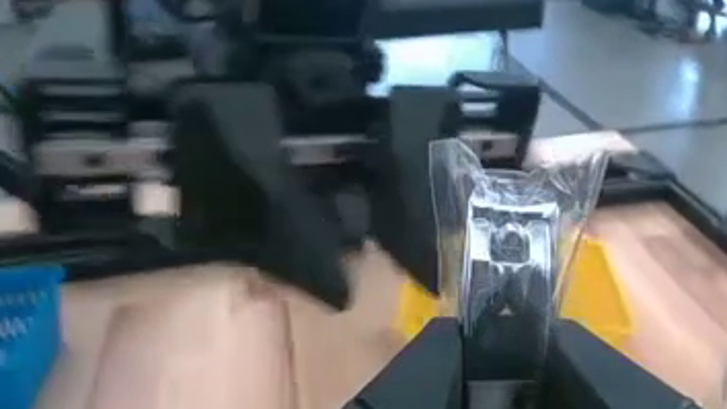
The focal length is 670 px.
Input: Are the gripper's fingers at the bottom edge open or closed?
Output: Closed around something
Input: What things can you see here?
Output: A clear plastic packet in a dark gripper, a blue basket, a yellow container, a wooden surface and some blurry black equipment.
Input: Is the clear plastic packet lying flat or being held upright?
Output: It is being held upright in the picture.
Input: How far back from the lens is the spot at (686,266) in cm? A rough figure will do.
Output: 55
